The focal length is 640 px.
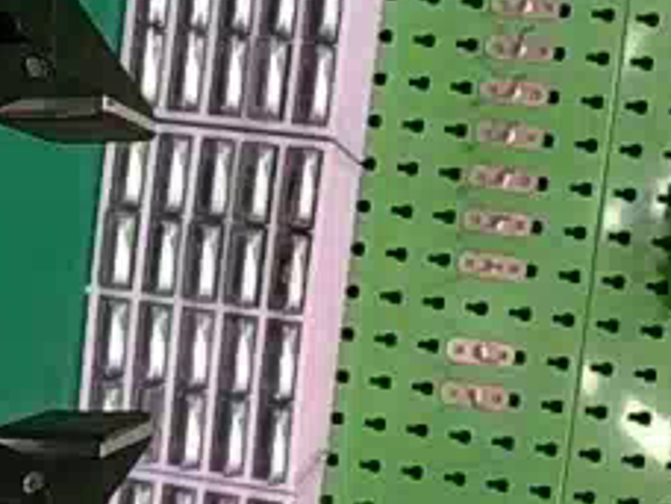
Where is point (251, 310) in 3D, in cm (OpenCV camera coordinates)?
(-7.6, 5.5, 60.7)

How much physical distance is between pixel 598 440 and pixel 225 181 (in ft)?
1.615

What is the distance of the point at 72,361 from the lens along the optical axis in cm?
63.8

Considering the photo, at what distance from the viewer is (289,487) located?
1.961 feet

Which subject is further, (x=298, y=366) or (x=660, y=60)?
(x=660, y=60)

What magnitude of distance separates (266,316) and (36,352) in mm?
198

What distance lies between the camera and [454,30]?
732 mm

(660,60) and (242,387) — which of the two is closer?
(242,387)

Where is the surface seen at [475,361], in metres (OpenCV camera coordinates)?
(0.161, 0.125, 0.715)

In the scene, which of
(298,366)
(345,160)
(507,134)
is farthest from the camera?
(507,134)

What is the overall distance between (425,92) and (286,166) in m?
0.225

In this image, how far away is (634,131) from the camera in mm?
684

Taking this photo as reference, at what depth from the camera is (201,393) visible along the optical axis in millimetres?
617

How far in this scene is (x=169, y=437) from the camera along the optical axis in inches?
24.58

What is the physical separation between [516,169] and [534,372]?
0.767 feet

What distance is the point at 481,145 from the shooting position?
721 mm

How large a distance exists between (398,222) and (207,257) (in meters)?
0.232

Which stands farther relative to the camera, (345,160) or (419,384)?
(419,384)

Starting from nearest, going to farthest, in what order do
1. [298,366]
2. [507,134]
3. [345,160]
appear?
[298,366]
[345,160]
[507,134]

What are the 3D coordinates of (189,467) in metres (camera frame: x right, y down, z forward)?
(-0.136, 0.204, 0.618)

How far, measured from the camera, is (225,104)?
2.041 feet

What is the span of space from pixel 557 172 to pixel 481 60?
156 millimetres

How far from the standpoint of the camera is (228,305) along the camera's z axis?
0.612m
